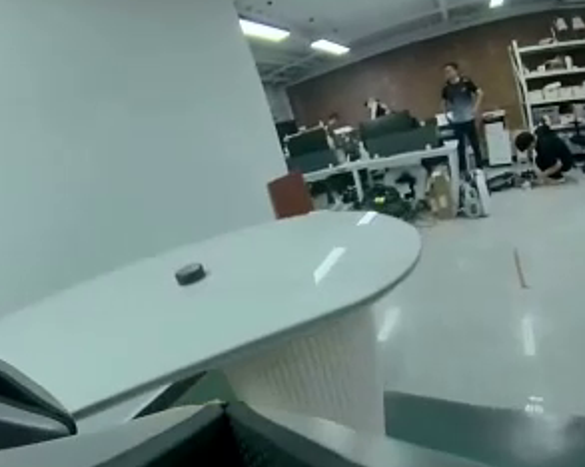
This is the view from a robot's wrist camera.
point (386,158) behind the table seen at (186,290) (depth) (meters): 2.86
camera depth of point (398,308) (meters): 1.94
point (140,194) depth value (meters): 1.08
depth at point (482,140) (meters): 4.52
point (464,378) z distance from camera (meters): 1.02
